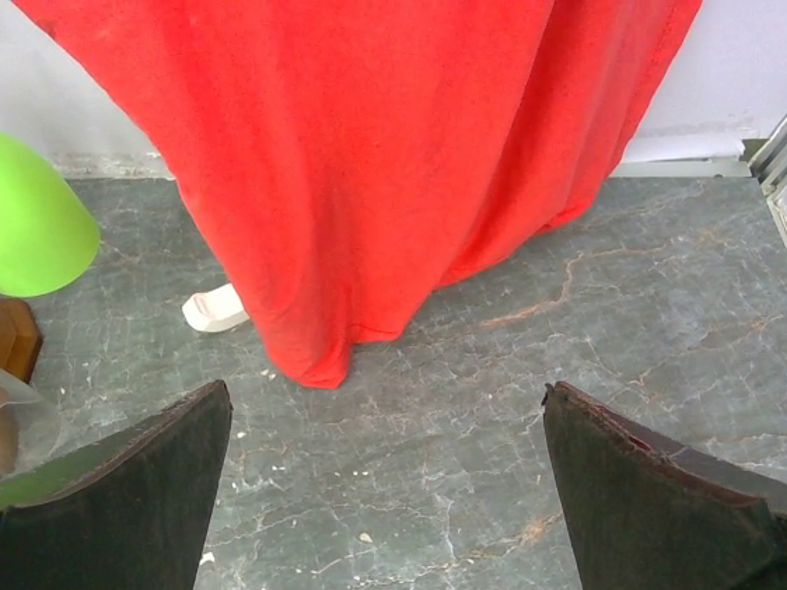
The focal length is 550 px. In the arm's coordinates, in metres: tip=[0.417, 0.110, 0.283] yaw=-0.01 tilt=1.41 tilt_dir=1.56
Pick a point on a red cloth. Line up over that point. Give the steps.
Red cloth: at (366, 150)
Spot straight below the gripper: (387, 551)
Gap right in the image ~ -0.012 m
Gap up in the image ~ 0.170 m
Image right, in the arm's axes = (cos(yaw), sin(yaw)) = (cos(-0.01), sin(-0.01)) = (1.000, -0.010)
Image up, in the arm's axes = (-sin(yaw), cos(yaw)) = (0.010, 1.000)
Move = gap right * image right + gap up * image up = -0.012 * (1.000, -0.010) + 0.170 * (0.010, 1.000) = (-0.010, 0.170) m
Target = tip + move = (0.417, 0.110) + (-0.010, 0.170) = (0.407, 0.280) m
Distance to move = sqrt((-0.010)**2 + 0.170**2) = 0.170 m
Lined up already (within 0.02 m)? 0.170 >= 0.02, so no
